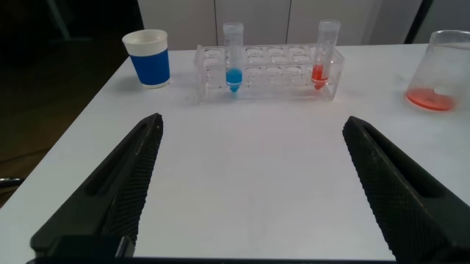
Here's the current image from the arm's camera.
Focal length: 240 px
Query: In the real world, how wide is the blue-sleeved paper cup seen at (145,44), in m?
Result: 0.063
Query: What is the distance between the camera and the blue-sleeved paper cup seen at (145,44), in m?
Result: 0.397
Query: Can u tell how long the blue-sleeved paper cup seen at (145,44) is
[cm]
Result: 10.6
